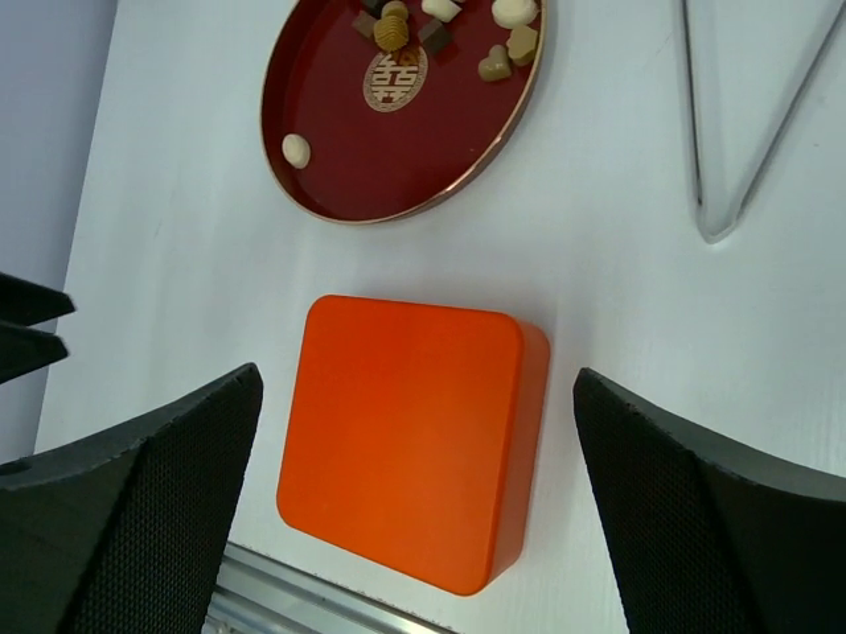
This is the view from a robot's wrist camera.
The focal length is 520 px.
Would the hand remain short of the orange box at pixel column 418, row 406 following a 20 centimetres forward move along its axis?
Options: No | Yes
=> No
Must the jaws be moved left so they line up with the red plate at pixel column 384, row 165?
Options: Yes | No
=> Yes
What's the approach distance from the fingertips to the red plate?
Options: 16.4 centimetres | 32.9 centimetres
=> 32.9 centimetres
